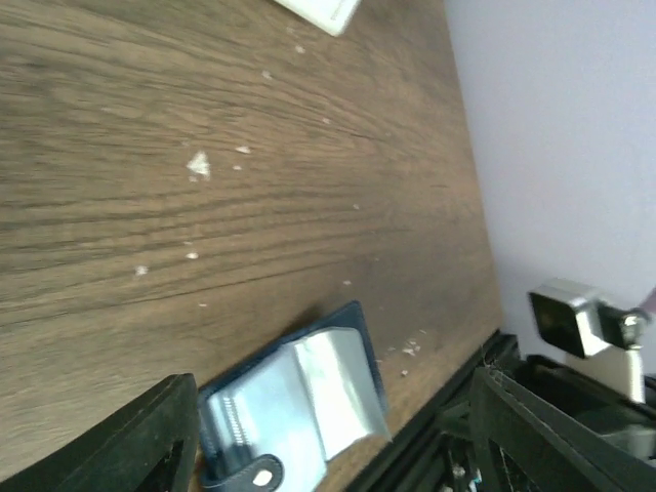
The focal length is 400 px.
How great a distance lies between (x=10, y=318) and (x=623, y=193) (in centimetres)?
80.4

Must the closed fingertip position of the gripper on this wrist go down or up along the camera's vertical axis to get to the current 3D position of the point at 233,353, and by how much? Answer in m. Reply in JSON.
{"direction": "down", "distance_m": 0.031}

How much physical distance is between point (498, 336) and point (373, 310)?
437 mm

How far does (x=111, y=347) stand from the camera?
196 millimetres

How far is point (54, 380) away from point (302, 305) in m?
0.170

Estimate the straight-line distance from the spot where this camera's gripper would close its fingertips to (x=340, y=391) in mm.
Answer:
217

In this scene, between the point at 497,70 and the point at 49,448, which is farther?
the point at 497,70

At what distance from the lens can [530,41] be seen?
720mm

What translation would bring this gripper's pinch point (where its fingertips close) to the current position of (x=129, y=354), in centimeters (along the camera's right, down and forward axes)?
(-10.3, 1.8, 10.7)

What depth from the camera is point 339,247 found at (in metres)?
0.362

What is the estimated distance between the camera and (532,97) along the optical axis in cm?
72.6

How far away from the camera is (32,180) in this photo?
0.179 metres

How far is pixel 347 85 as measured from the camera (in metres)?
0.419

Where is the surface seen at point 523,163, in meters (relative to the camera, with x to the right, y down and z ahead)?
(0.356, -0.160, 0.744)

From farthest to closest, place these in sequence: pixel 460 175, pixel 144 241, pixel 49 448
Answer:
pixel 460 175 > pixel 144 241 > pixel 49 448

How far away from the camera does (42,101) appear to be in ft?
0.615

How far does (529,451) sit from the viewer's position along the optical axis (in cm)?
6.5

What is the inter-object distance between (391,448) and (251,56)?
366 millimetres

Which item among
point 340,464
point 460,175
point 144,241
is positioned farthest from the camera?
point 460,175

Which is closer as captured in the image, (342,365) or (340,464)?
(342,365)

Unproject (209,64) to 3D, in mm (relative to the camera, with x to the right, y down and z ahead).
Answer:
(-84, -127, 273)

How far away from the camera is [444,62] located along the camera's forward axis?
696 millimetres

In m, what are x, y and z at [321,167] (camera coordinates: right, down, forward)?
(-0.010, -0.073, 0.358)

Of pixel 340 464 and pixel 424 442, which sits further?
pixel 424 442

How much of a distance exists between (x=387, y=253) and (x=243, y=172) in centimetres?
20.1

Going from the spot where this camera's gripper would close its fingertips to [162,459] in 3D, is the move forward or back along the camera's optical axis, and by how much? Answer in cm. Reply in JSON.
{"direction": "back", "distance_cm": 1.9}

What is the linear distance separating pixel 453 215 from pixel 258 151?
15.54 inches
